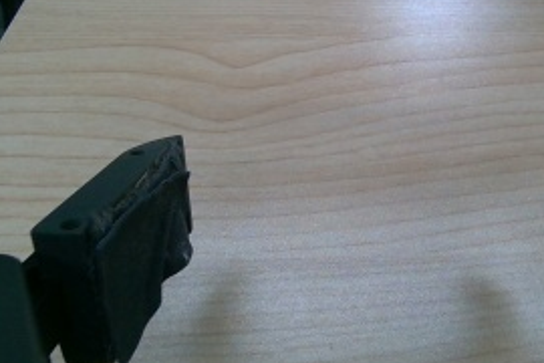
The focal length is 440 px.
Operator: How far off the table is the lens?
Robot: about 0.114m
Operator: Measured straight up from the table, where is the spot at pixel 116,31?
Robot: about 0.000m
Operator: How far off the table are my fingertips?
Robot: about 0.022m
